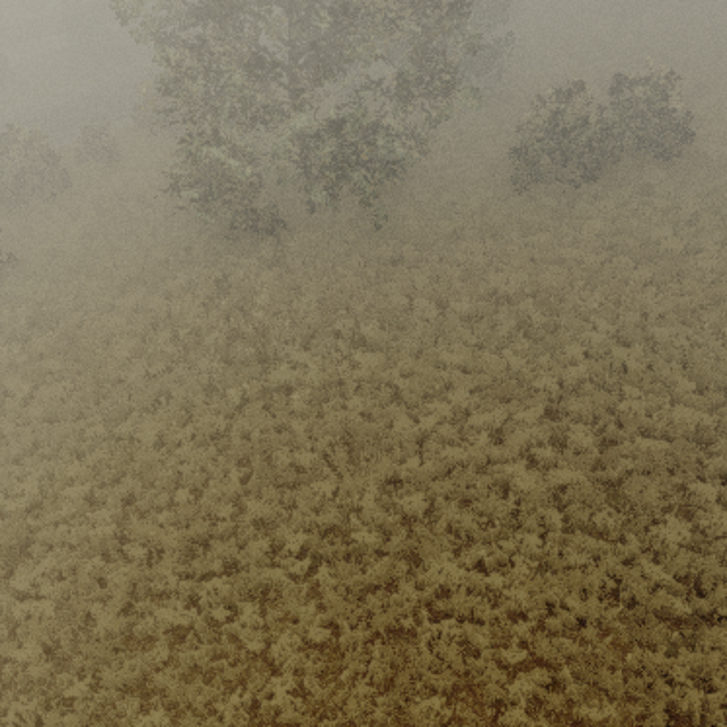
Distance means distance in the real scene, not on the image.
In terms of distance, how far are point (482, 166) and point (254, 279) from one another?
1213 cm

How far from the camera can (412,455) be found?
1491 cm

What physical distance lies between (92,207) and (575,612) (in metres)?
25.5

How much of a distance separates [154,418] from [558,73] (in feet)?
107

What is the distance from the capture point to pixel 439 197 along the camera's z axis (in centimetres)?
2591

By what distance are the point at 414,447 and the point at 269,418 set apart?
385 centimetres

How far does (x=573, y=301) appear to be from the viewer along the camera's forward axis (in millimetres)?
19090

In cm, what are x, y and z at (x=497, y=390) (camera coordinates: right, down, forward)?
(334, 80, 1623)

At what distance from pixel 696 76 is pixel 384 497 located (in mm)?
32167

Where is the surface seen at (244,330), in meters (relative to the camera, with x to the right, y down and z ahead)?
(-3.67, -0.91, 19.05)

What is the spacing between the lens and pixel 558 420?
52.5ft

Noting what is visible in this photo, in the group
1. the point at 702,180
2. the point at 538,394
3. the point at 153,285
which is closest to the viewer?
the point at 538,394

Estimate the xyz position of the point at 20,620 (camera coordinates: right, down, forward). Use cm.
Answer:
(-698, 522, 1149)

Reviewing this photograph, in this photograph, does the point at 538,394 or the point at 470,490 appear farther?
the point at 538,394

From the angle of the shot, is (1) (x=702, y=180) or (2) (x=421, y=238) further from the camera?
(1) (x=702, y=180)

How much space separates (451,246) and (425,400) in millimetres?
7937

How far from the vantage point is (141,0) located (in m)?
23.0

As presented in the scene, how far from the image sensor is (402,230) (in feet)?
78.3

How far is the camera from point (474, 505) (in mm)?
13430

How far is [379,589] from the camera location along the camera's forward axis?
12144 mm

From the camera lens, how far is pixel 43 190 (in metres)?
30.1

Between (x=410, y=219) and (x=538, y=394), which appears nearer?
(x=538, y=394)

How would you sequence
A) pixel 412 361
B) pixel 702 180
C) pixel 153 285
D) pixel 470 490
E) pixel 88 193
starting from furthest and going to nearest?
pixel 88 193
pixel 702 180
pixel 153 285
pixel 412 361
pixel 470 490
